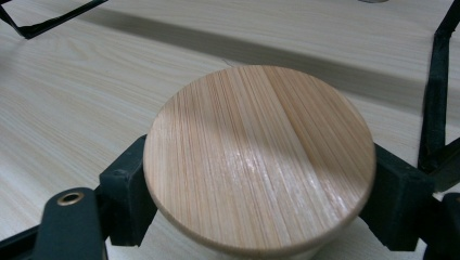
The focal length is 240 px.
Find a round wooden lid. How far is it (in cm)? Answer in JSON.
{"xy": [259, 155], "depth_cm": 5.9}
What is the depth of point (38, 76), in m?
0.26
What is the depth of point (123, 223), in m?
0.07
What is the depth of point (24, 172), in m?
0.17
